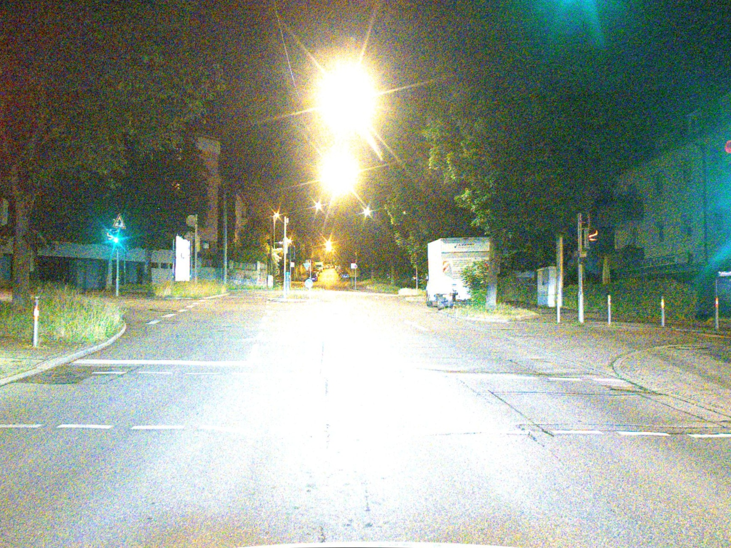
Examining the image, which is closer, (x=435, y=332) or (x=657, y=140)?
(x=435, y=332)

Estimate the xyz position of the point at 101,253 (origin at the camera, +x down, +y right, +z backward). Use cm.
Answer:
(-157, -2093, -5796)

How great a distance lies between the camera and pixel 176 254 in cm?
5286

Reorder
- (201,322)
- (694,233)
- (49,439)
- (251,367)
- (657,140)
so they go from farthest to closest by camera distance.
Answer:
(657,140)
(694,233)
(201,322)
(251,367)
(49,439)

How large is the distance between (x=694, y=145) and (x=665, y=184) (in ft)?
11.8

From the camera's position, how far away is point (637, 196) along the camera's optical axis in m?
45.7

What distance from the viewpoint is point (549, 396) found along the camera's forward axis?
9.60 metres

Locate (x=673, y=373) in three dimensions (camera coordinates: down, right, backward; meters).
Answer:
(1.50, 4.85, -11.76)

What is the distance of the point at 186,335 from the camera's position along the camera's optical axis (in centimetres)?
1784

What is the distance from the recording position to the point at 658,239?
42.9 m

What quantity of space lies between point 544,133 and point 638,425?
20369mm

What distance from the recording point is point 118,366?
12.1 meters

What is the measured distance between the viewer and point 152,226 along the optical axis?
48.2 meters

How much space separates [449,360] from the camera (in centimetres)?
1373

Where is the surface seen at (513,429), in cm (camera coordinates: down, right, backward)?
(150, 150, -752)

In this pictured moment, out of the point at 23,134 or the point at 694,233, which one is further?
the point at 694,233

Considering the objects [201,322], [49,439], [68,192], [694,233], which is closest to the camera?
[49,439]

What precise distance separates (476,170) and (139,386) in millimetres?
19323

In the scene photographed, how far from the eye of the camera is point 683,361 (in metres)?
13.1

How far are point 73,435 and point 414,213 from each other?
126 ft

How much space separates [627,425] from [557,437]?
1062mm

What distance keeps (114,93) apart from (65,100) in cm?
116

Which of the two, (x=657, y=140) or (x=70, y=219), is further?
(x=657, y=140)
